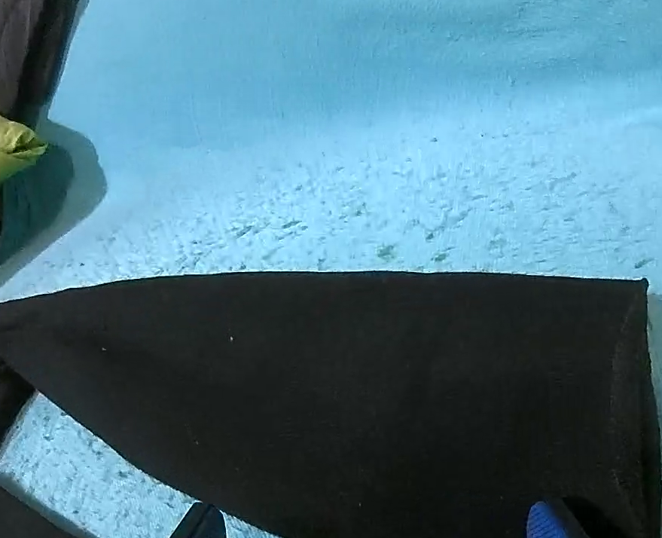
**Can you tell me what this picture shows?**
A dark piece of fabric lies on a light blue surface, with gripper tips at the bottom edge and a bit of something yellow-green at the left.

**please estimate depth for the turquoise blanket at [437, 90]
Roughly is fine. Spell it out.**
four hundred twenty-five millimetres

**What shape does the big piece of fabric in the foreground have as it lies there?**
It is a long shape that is wide on the right and tapers toward the left.

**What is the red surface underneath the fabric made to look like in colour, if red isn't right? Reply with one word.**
Blue

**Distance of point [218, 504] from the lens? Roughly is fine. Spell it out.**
one hundred thirty-seven millimetres

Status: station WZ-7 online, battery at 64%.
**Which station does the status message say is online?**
Station WZ-7

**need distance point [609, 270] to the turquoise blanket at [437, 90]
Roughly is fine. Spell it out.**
three hundred three millimetres

